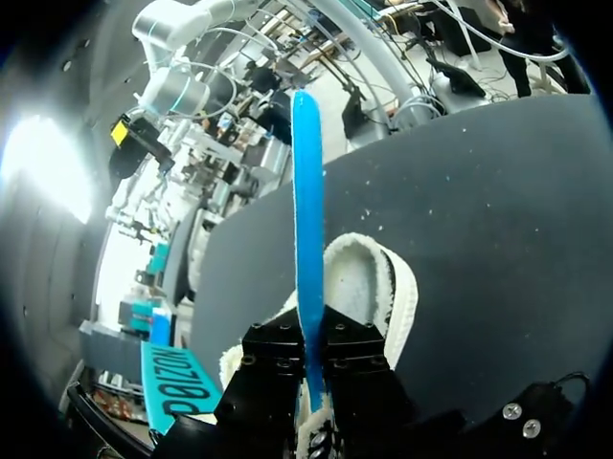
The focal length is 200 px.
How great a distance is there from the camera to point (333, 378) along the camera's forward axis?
0.061 meters

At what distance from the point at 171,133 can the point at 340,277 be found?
1979 mm

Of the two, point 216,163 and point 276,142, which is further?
point 216,163

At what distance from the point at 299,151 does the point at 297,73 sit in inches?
166.19

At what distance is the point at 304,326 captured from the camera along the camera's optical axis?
0.085m

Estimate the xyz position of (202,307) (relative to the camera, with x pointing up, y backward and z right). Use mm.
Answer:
(-193, -455, -289)

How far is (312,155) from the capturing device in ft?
0.230

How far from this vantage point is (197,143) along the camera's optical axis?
5.653ft

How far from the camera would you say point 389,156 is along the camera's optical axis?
0.203 meters

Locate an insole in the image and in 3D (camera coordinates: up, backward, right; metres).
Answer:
(308,191), at (0.016, -0.072, -0.001)

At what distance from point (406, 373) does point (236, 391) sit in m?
0.128

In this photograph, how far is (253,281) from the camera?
0.308 meters

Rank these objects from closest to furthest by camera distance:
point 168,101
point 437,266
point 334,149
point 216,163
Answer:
point 437,266 < point 168,101 < point 334,149 < point 216,163

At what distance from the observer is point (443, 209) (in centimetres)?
14.2

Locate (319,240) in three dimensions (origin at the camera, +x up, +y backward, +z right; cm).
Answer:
(-0.2, -7.8, 0.3)

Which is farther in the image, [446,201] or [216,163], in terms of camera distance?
[216,163]

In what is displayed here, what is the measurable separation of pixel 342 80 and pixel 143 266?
14.642 ft

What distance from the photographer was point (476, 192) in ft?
0.403
